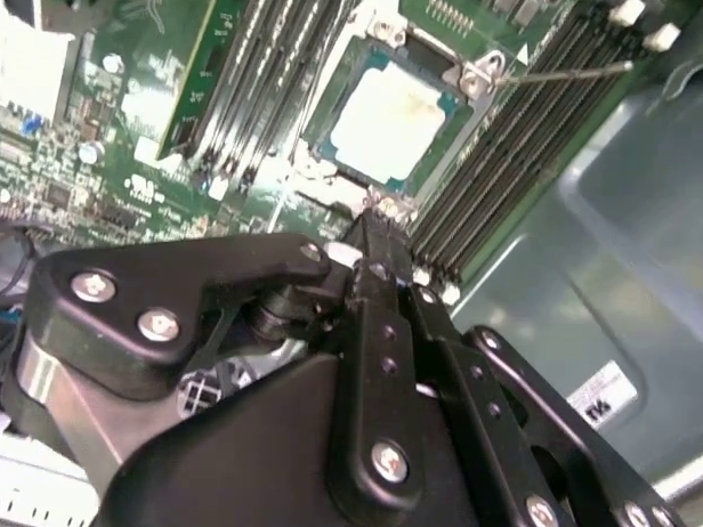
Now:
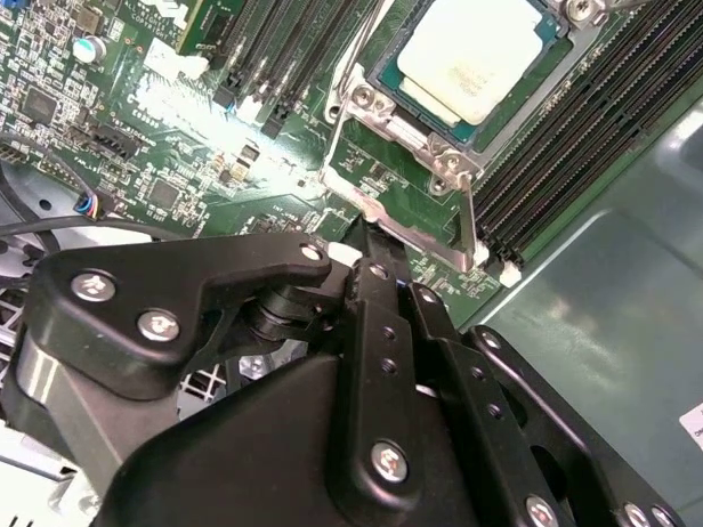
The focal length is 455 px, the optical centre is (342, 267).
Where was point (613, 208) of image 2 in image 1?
[529, 233]
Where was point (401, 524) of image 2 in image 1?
on the gripper
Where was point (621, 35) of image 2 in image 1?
[512, 99]
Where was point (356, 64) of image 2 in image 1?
[300, 142]
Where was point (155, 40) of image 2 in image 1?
[141, 138]
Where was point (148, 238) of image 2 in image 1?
hidden
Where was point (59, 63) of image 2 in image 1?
[70, 163]
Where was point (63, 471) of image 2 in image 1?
hidden
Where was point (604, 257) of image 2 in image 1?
[521, 276]
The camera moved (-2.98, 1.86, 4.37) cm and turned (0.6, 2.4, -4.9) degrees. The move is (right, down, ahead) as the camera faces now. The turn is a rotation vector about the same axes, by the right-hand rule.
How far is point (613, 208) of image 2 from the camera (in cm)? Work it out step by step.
In image 1: (529, 233)
Lens distortion: small
Without the rotation = (529, 233) rotated by (-0.6, -2.4, 4.9) degrees = (509, 253)
Disparity in x = 509 − 613 = -104 px
Pixels from centre = 509 − 342 = 167 px
Depth = (focal length × move right − pixels from centre × move ahead) ÷ disparity = (455 × (-2.98) − 167 × 4.37) ÷ (-104) = (-1355.9 − 729.79) ÷ (-104) = -2085.69 ÷ (-104) = 20.1 cm
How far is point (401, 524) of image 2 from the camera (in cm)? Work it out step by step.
In image 1: it moves with the camera, so can't triangulate
Depth by eye ≈ 6.1 cm
